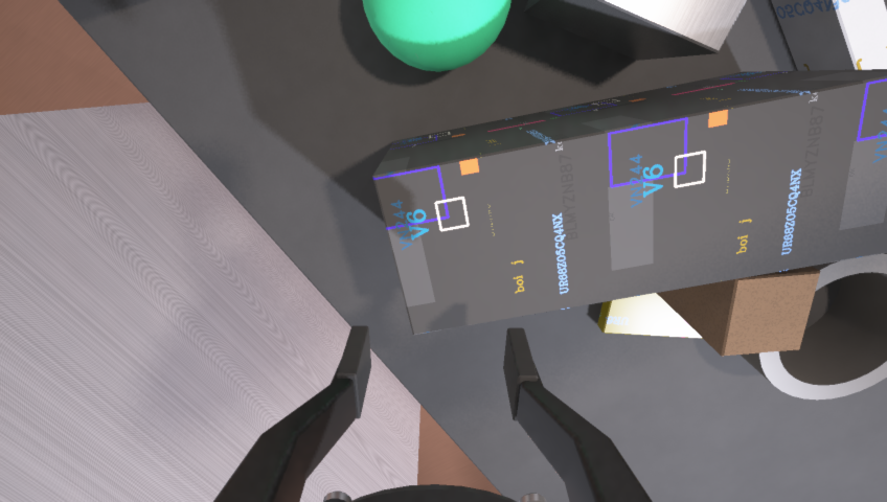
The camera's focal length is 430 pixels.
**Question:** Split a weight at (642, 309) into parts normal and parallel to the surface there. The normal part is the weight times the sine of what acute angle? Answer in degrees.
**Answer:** about 90 degrees

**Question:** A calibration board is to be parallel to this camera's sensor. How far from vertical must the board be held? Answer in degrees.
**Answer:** about 68 degrees

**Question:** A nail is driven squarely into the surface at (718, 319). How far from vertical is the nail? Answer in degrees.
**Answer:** about 90 degrees

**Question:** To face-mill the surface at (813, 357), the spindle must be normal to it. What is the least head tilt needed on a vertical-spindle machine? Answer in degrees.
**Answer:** about 90 degrees

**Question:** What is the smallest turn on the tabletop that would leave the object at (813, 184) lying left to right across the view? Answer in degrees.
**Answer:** about 11 degrees

